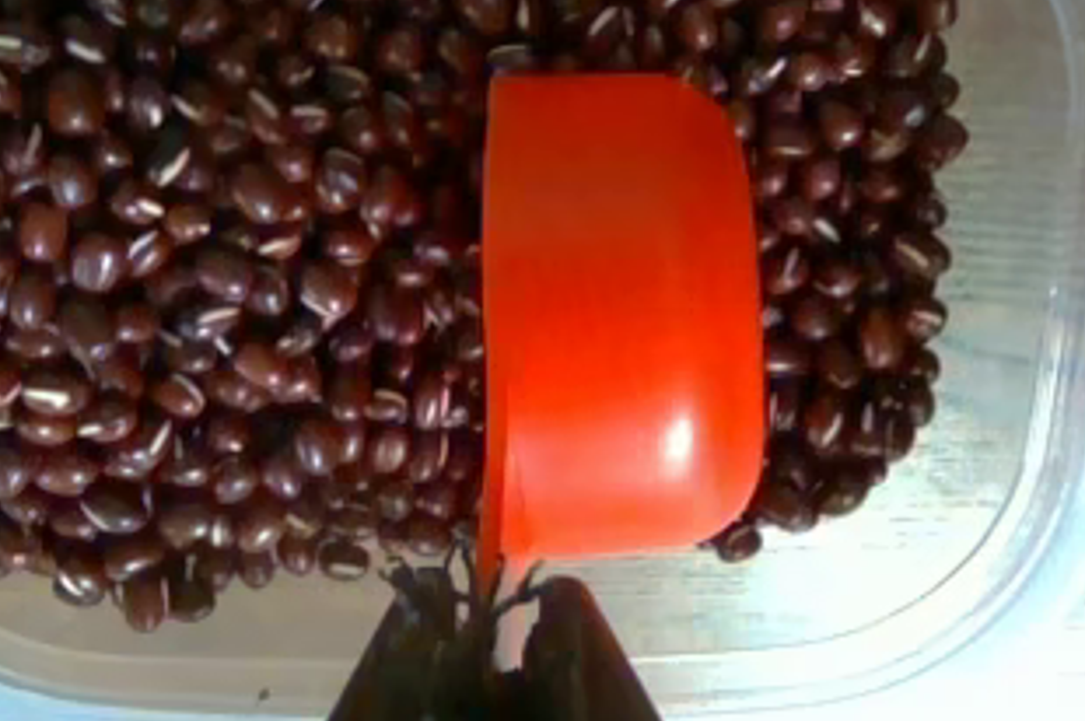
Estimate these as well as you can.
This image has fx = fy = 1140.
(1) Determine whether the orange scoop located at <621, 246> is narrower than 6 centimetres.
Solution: yes
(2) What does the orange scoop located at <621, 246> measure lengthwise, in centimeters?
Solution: 5.1 centimetres
